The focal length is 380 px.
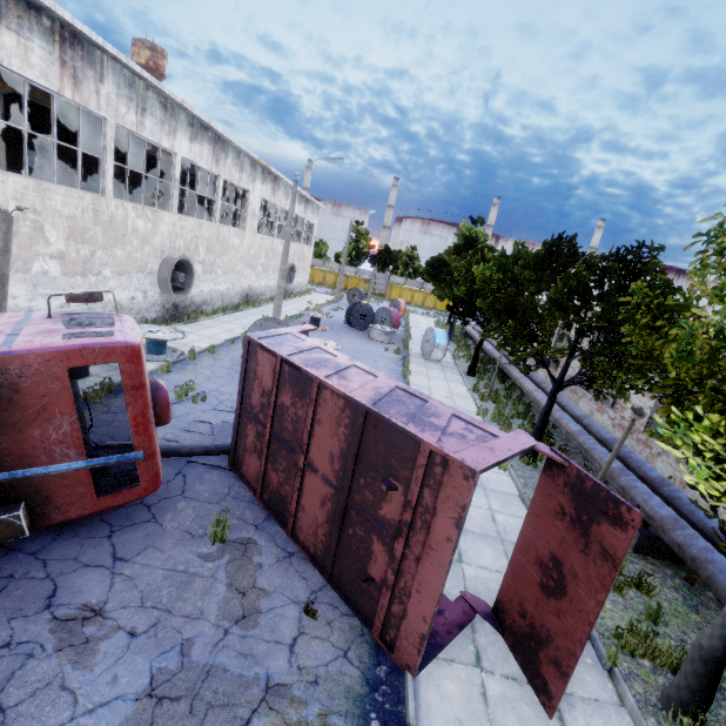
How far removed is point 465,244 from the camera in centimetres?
2925

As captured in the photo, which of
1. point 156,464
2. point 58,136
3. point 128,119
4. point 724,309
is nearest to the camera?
point 724,309

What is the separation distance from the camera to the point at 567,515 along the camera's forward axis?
4.85 meters

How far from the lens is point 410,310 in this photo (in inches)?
1870

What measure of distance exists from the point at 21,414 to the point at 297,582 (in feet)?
15.2

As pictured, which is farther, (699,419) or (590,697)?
(590,697)

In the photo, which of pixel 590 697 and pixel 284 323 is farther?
pixel 284 323

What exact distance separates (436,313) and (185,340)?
4010cm

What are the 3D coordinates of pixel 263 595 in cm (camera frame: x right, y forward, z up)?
(-149, 571, -348)

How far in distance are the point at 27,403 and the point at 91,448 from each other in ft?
9.32

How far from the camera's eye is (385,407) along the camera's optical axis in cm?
546

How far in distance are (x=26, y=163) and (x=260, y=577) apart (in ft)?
44.1

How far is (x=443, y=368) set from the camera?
22.2 m

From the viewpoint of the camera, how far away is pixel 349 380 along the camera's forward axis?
20.8ft

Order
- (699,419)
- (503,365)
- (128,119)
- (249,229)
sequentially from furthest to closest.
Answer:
(249,229), (503,365), (128,119), (699,419)

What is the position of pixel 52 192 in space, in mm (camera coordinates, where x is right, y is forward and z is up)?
(-9816, 11878, 5413)

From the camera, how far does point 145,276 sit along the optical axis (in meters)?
17.0

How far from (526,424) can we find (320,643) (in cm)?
1146

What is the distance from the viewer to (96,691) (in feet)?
13.8

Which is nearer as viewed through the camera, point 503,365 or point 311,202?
point 503,365

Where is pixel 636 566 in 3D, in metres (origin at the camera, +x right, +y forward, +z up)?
(5.88, 8.11, -4.38)

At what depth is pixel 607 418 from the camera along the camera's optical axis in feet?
52.7

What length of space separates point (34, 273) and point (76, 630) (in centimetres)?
1170
